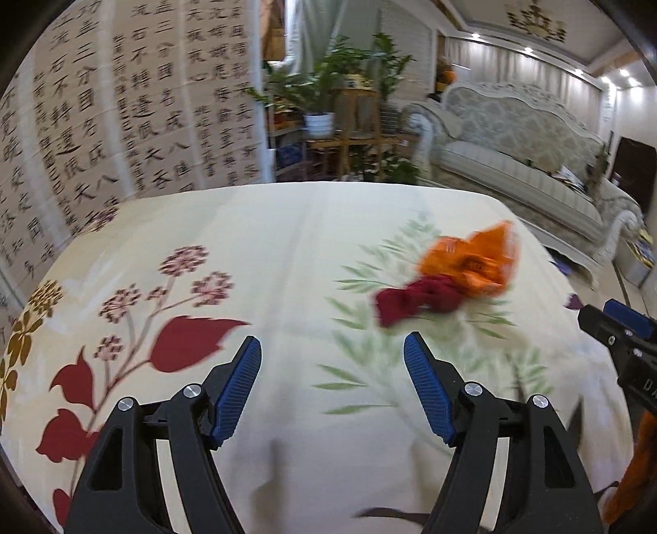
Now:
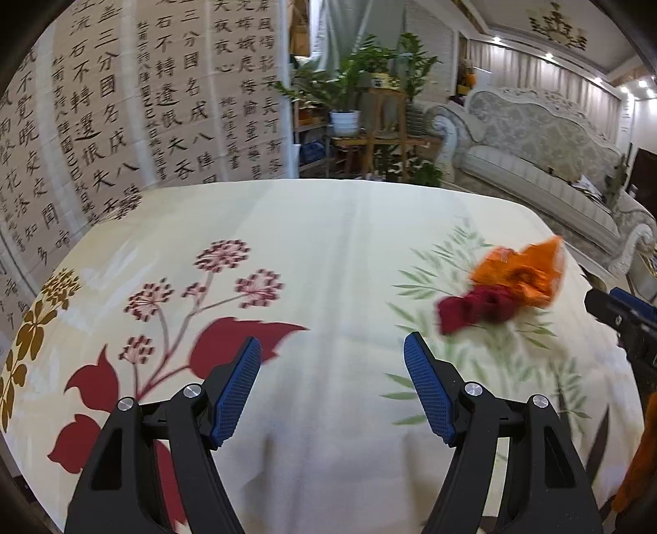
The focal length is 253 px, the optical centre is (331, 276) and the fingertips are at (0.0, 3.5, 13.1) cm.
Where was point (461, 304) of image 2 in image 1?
[400, 296]
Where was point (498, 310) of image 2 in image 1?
[439, 300]
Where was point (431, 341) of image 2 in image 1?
[370, 334]
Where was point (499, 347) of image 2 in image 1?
[445, 338]
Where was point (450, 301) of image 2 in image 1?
[387, 293]
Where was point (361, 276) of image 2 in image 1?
[305, 273]
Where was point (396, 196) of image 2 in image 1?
[353, 195]
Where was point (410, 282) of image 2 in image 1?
[352, 277]
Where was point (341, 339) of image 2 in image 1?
[280, 333]
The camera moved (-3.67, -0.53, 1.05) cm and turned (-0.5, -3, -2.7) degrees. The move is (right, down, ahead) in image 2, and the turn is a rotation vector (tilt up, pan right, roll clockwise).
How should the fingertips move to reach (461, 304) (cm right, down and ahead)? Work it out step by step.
Same point in image 1: (400, 296)
Lens distortion: too large to triangulate
Depth by eye: about 16.4 cm
Right of the camera: about 9.4 cm
Down from the camera: about 2.1 cm
From the fingertips = (right, down, depth) - fingertips = (9.4, 2.1, 16.4) - (0.0, 3.5, 13.1) = (9.4, -1.4, 3.3) cm
If I closed now, would that point be between the fingertips? no
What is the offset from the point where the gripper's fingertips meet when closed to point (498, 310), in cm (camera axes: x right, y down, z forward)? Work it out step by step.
Same point in image 1: (439, 300)
Lens distortion: too large to triangulate
Depth by eye: about 15.2 cm
Right of the camera: about 12.0 cm
Down from the camera: about 2.5 cm
From the fingertips = (right, down, depth) - fingertips = (12.0, 2.5, 15.2) - (0.0, 3.5, 13.1) = (12.0, -1.0, 2.1) cm
If I closed now, would that point be between the fingertips? no
